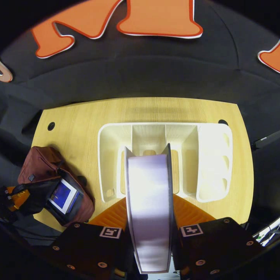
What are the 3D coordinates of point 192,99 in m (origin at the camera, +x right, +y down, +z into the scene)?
(0.235, -0.208, 0.504)

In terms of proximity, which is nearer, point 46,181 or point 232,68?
point 232,68

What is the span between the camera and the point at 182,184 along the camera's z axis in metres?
0.40

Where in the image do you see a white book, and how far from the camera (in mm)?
(149, 206), 98 mm

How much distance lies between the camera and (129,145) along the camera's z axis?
44.2 centimetres

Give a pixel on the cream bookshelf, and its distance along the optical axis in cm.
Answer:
(190, 161), 34.9 cm

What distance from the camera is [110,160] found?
1.254 feet

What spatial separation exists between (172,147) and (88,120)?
1.273ft

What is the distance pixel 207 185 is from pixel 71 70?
507 millimetres

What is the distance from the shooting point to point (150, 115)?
50.1 cm

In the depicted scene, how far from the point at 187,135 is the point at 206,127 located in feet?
0.27

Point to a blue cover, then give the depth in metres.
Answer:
[63,195], 0.377 metres

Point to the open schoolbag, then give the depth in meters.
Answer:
(42, 172), 0.372 meters

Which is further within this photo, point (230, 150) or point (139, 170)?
point (230, 150)

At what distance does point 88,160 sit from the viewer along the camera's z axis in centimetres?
46.7

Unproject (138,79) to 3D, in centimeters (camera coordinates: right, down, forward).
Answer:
(-0.7, -20.8, 33.8)

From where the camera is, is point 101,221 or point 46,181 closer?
point 101,221

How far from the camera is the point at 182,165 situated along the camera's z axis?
424 millimetres

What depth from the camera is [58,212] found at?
36.0 cm

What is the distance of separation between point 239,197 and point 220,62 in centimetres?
55.2

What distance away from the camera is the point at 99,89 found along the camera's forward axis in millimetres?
409
